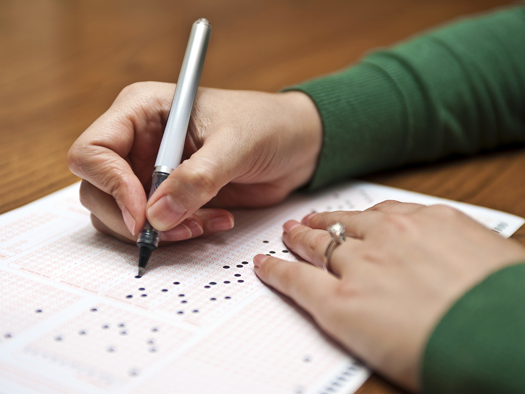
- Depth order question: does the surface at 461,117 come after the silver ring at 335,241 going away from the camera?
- Yes
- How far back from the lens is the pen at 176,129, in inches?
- 14.5 in
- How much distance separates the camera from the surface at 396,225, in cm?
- 32.9 cm
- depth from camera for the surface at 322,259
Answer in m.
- 0.338 m
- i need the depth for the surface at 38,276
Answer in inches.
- 13.4 in
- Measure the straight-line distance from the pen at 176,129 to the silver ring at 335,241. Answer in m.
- 0.099 m
